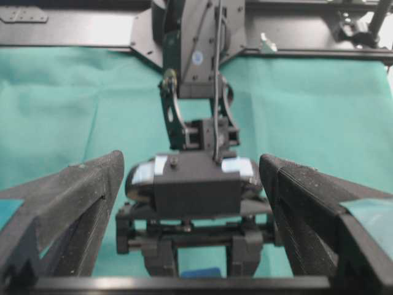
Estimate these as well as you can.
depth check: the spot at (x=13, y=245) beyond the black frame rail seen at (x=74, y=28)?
No.

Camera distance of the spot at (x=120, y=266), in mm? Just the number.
449

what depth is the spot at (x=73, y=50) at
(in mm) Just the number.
668

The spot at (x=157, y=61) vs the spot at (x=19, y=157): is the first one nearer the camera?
No.

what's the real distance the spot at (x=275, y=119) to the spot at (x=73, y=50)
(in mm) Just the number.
359

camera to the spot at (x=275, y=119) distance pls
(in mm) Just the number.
594

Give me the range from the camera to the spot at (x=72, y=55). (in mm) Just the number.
663

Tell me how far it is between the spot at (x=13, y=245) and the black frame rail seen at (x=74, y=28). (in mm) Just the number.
707

